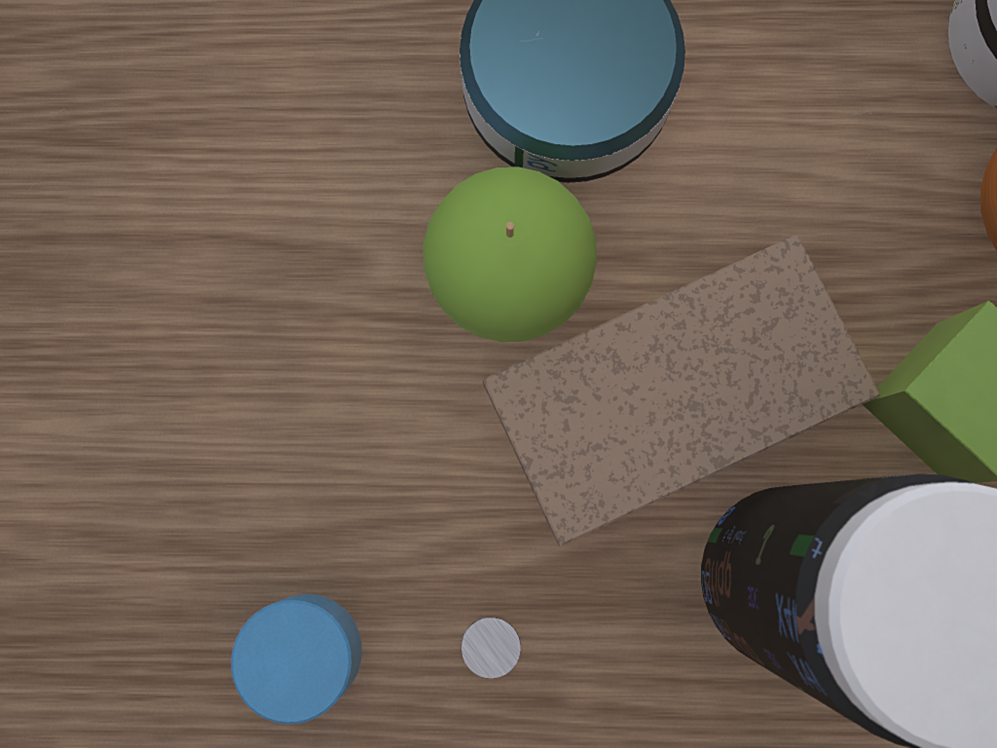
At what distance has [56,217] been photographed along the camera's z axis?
16.15 inches

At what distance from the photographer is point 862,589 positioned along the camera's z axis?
0.779 feet

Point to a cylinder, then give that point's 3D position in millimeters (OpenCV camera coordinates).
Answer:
(296, 658), at (-71, 100, 359)

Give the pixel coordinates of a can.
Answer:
(571,81)

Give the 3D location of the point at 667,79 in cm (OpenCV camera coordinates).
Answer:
(6.3, -10.9, 37.9)

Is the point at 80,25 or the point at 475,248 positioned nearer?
the point at 475,248

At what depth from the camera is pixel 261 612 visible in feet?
1.18

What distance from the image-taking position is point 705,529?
0.39 m

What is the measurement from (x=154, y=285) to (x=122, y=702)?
0.526 feet

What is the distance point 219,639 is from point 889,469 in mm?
264

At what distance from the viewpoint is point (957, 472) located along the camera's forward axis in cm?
37.5

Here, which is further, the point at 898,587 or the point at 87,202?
the point at 87,202

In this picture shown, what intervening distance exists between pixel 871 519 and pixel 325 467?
8.63 inches

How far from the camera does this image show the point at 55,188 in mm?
412

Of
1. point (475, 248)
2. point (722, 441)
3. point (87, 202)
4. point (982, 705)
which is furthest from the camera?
point (87, 202)

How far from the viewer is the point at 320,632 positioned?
0.36 m

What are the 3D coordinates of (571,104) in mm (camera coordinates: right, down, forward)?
(27, -100, 378)

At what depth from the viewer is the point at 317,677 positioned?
0.36 metres

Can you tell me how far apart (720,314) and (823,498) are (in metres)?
0.11
